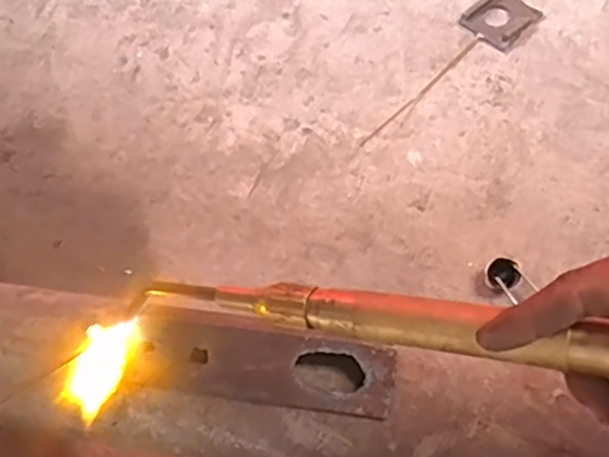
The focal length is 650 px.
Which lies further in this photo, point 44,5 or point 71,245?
point 44,5

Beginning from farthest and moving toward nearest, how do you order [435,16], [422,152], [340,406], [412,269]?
[435,16] > [422,152] > [412,269] > [340,406]

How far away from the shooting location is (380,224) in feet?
2.600

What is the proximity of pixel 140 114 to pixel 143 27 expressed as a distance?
6.23 inches

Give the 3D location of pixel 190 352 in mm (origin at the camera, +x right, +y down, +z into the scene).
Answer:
(-81, 88, 462)

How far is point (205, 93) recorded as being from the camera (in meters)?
0.902

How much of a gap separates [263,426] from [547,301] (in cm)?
24.9

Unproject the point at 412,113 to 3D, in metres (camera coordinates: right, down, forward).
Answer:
(0.143, -0.152, 0.864)

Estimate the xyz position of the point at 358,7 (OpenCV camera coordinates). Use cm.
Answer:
(7.9, -32.6, 96.4)

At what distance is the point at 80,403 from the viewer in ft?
1.555

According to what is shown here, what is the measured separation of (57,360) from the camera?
1.573 feet

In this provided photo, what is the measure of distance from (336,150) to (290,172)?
6.7 cm

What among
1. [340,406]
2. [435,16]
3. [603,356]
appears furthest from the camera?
[435,16]

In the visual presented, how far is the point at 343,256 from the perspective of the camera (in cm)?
77.0

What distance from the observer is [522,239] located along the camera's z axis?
2.522ft

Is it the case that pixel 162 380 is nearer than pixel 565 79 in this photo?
Yes

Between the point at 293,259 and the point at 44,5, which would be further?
the point at 44,5

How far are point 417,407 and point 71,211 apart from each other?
1.790 ft

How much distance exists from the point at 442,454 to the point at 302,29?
2.216ft

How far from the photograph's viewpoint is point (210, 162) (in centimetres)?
84.5

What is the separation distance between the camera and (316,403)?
1.488 ft

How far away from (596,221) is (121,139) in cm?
61.1

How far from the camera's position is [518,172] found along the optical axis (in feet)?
2.677
